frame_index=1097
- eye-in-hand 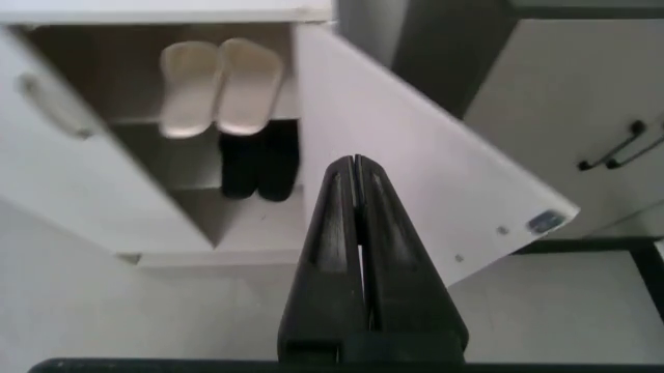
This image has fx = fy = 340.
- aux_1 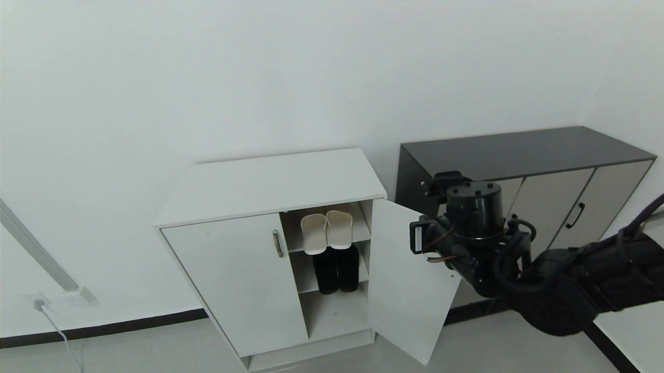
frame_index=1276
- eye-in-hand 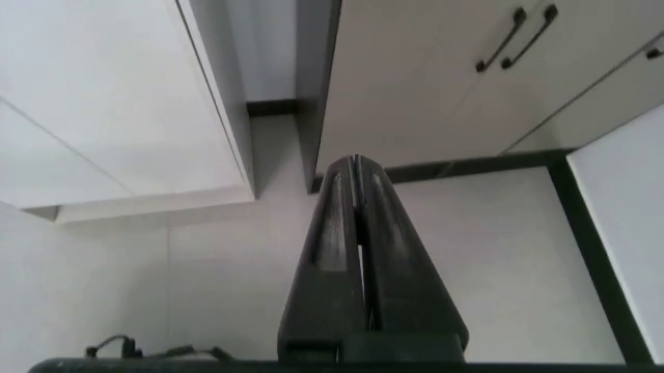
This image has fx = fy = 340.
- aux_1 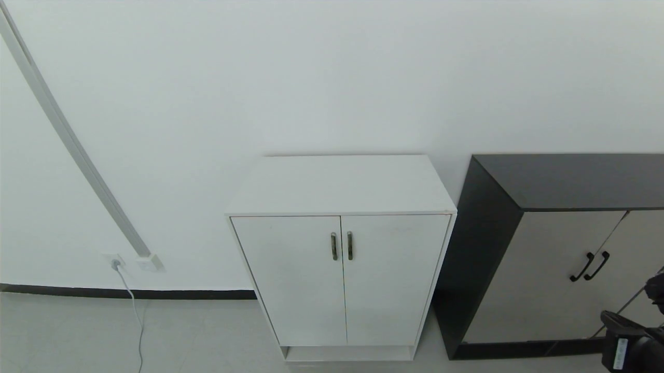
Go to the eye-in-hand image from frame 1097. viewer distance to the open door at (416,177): 12.8 inches
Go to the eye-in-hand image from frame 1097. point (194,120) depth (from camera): 20.0 inches
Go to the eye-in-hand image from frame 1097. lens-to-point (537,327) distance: 40.3 inches
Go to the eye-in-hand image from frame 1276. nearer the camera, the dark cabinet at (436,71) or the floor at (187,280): the dark cabinet
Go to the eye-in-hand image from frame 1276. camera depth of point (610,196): 45.0 inches
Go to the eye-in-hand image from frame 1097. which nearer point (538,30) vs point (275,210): point (538,30)
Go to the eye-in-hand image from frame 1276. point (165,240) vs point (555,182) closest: point (165,240)
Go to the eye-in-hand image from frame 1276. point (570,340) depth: 44.3 inches
